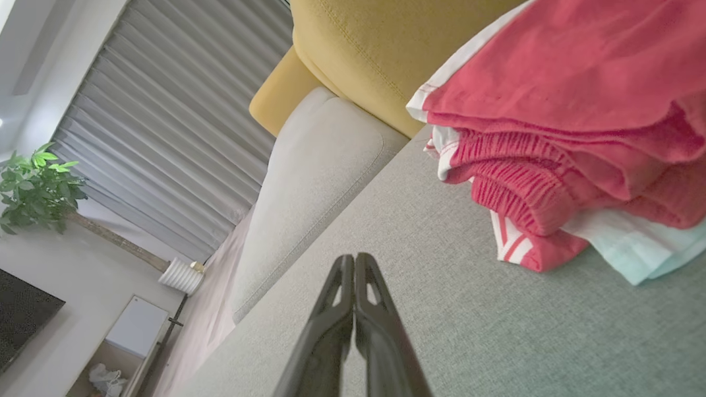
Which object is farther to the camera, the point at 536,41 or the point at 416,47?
the point at 416,47

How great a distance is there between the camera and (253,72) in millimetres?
3625

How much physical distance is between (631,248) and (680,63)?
0.071m

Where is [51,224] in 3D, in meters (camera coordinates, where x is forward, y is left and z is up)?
(2.938, 2.824, -0.235)

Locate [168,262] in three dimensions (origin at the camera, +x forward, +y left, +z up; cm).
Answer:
(351.4, 204.4, -70.9)

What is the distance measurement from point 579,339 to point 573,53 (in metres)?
0.130

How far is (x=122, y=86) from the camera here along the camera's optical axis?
3.427 m

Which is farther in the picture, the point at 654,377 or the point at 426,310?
the point at 426,310

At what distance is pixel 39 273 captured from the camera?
2554mm

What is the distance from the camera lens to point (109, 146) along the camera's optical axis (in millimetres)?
3563

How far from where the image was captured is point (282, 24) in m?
3.527

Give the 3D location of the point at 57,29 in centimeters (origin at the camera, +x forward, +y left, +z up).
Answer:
(306.5, 274.0, 157.1)

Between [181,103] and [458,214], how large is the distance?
3980 mm

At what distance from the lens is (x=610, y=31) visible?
0.498 ft

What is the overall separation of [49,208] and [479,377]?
402.0cm

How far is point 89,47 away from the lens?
10.560 ft

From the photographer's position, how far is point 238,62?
356.9 cm

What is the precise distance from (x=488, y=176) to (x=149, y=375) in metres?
3.143

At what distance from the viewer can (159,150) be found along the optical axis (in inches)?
144.64

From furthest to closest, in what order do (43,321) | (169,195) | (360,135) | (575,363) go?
1. (169,195)
2. (43,321)
3. (360,135)
4. (575,363)

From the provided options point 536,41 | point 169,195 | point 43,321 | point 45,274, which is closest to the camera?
point 536,41

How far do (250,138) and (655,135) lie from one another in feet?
13.054

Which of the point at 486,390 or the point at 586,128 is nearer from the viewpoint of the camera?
the point at 586,128
